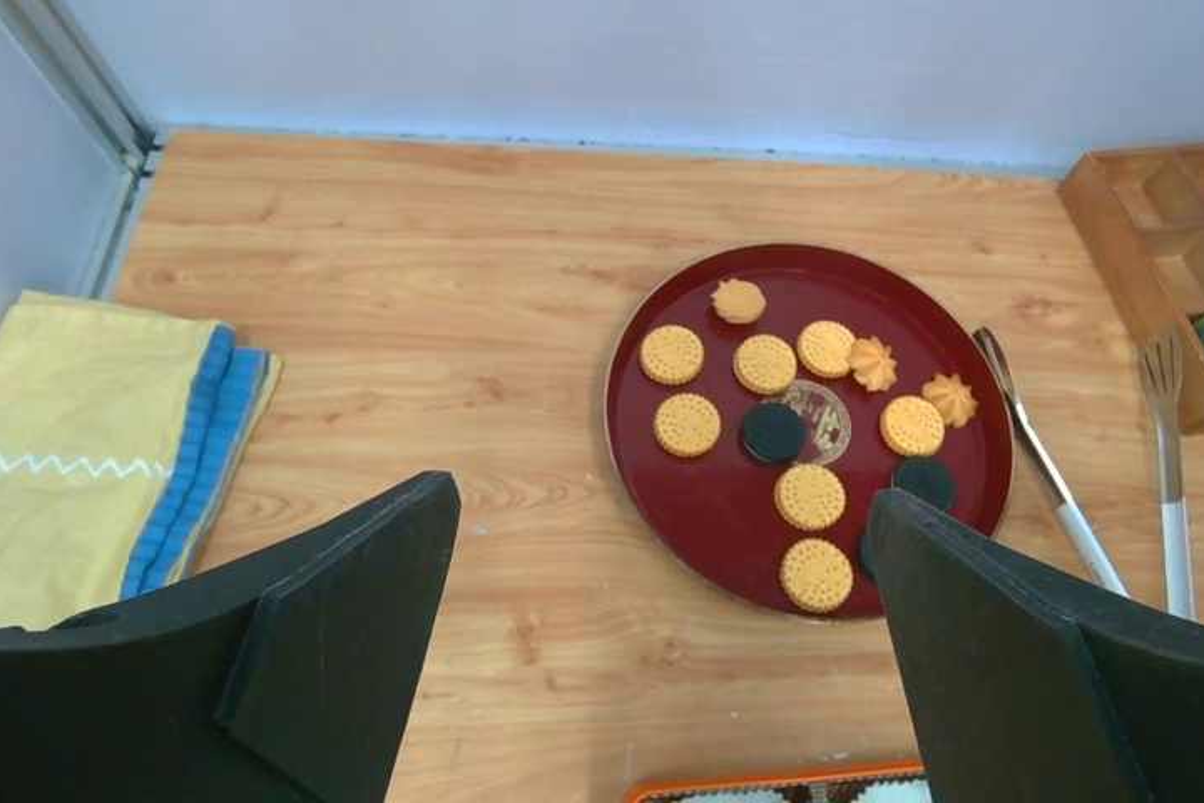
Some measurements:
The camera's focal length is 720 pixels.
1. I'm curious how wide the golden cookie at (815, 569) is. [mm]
47
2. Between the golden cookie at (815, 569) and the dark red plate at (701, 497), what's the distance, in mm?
91
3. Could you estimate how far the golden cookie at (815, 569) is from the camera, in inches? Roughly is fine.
19
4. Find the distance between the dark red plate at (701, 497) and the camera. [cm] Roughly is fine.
51
